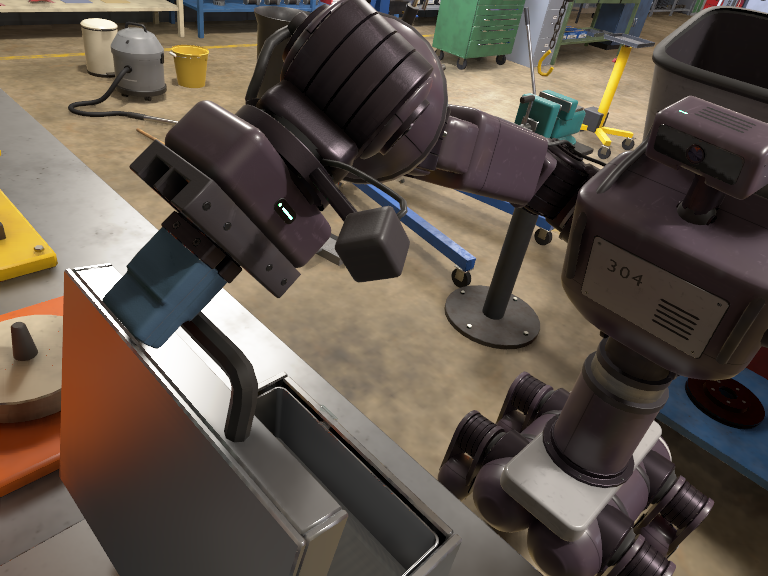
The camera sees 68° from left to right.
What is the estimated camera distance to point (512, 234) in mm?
2322

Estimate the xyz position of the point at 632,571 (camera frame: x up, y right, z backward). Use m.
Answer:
(-0.547, 0.479, -1.101)

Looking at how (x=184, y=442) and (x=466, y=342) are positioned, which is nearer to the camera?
(x=184, y=442)

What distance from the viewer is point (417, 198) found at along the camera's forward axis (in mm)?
3507

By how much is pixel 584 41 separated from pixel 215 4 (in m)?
4.74

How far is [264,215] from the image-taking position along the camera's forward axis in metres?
0.29

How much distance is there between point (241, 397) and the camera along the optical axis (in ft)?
0.97

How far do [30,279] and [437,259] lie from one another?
218.7 centimetres

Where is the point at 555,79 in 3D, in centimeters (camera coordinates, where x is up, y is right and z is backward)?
(244.1, 200.8, -667.8)

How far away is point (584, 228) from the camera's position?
0.86 meters

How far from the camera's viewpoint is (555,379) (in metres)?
2.33

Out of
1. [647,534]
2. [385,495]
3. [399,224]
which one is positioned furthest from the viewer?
[647,534]

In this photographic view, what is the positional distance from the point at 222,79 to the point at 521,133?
15.024 ft

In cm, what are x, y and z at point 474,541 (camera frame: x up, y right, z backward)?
(-30.4, 10.9, -68.4)

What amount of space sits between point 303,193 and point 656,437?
4.144 ft

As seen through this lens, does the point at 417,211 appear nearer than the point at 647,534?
No

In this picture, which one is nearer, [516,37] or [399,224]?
[399,224]

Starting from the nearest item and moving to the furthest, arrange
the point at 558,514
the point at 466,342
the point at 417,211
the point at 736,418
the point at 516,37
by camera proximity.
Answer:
1. the point at 558,514
2. the point at 736,418
3. the point at 466,342
4. the point at 417,211
5. the point at 516,37

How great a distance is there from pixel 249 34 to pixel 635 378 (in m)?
6.22

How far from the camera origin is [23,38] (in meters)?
4.87

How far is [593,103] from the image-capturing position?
6044 mm

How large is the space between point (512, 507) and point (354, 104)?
106.8 centimetres

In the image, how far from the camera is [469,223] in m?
3.34
